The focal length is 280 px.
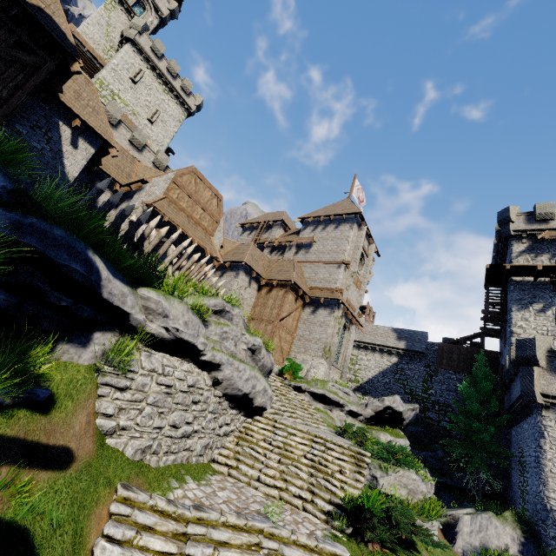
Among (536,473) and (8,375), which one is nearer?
(8,375)

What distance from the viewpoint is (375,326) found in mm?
37188

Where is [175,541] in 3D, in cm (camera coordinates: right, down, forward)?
(-208, 536, 566)

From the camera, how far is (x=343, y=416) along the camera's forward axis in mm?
20250

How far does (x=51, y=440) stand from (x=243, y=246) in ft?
70.6

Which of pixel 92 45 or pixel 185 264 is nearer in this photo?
pixel 185 264

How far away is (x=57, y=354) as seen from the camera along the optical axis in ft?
19.0

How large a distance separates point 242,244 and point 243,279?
478cm

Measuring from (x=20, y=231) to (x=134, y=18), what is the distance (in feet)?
148

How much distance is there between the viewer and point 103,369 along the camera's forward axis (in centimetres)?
643

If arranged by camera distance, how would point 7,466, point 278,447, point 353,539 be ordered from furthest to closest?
point 278,447, point 353,539, point 7,466

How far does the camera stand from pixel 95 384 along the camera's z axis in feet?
20.5

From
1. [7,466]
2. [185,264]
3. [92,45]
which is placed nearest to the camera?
[7,466]

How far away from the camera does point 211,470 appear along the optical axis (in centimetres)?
914

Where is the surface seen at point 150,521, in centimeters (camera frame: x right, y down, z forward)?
(-254, 487, 556)

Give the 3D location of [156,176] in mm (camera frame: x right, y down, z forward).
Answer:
(-7132, -5956, 16359)

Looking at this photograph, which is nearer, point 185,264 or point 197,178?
point 185,264

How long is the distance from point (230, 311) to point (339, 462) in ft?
22.9

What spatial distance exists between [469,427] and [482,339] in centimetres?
1140

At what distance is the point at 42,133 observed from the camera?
39.5 feet

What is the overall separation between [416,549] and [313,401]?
11447 mm

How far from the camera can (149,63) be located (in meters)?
35.7

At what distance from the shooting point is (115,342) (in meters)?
6.61
